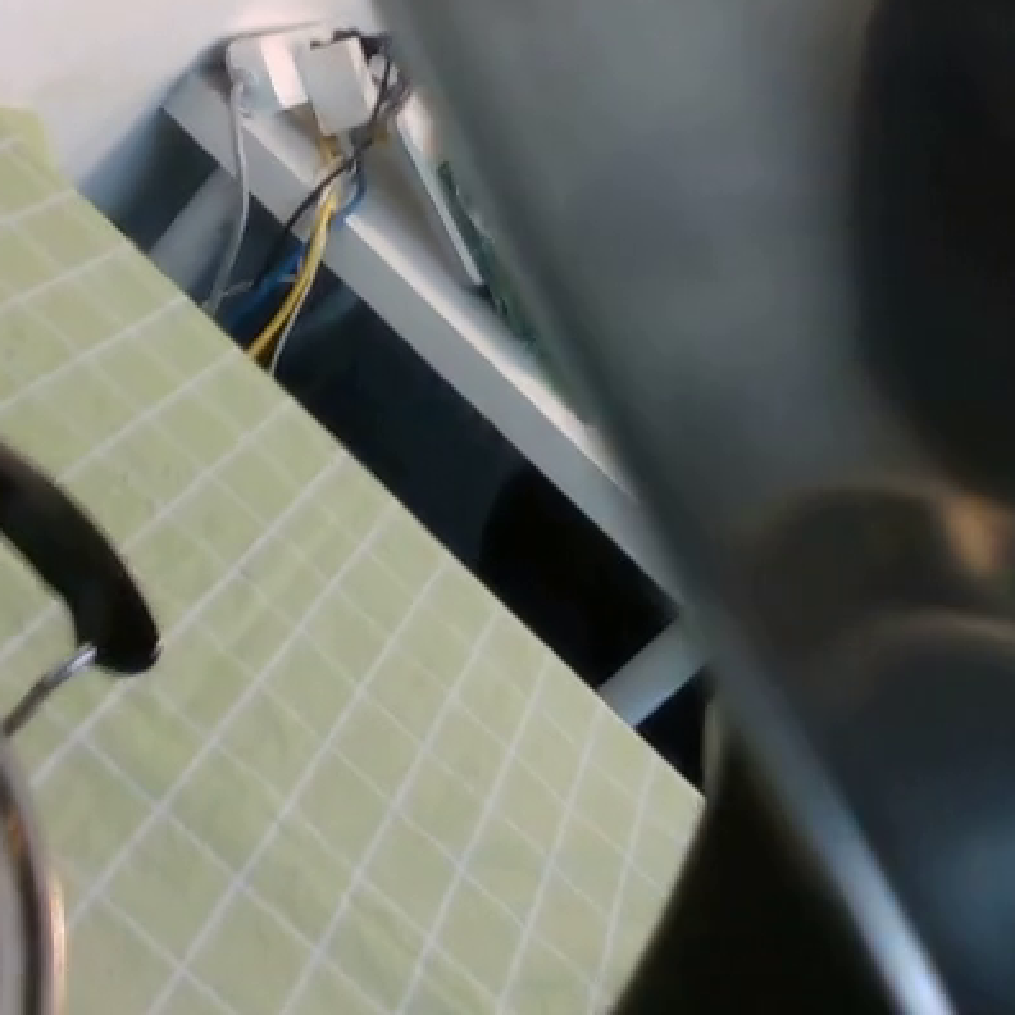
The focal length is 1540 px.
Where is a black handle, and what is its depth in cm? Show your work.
Location: (44, 526)
Edges: (26, 560), (82, 511)
Apparent size = √((82 − 26)² + (560 − 511)²) = 74 px
Actual size ≈ 1.7 cm
Depth = focal length × actual size ÷ apparent size = 1540 × 1.7 ÷ 74 = 35.4 cm
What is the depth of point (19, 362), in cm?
66.3
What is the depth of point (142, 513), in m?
0.65
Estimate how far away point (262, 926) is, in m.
0.54
